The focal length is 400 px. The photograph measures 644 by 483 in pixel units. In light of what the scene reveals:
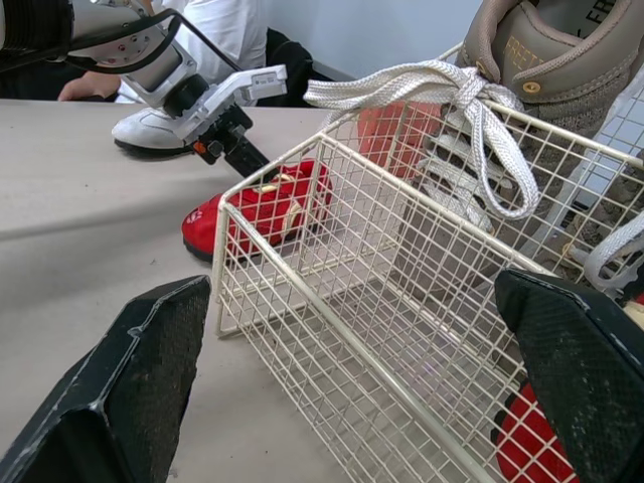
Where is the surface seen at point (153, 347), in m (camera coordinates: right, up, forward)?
(-0.030, -0.018, 0.070)

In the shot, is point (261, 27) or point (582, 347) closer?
point (582, 347)

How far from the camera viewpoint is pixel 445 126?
0.849ft

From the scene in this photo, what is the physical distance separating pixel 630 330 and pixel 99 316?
292 millimetres

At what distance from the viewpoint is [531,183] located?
19.4cm

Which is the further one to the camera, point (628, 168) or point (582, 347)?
point (628, 168)

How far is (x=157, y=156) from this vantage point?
465 millimetres

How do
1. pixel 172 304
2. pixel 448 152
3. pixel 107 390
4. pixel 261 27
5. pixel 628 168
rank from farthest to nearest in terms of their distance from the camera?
1. pixel 261 27
2. pixel 448 152
3. pixel 628 168
4. pixel 172 304
5. pixel 107 390

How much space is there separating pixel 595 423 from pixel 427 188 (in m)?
0.23

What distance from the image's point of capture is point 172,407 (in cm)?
7.6

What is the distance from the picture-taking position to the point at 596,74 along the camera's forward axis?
18.8 centimetres

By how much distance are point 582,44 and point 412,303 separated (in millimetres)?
218

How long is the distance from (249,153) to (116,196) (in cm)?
13.7

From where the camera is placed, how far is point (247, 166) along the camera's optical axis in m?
0.38

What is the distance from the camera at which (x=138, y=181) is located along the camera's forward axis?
411mm

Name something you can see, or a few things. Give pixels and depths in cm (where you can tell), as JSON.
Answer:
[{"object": "tan sneaker", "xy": [547, 55], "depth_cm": 19.8}, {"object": "wire basket", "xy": [332, 292]}]

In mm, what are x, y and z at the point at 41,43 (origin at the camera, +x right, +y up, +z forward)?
(-185, 133, 258)

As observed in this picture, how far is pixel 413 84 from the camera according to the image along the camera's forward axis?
0.22 m
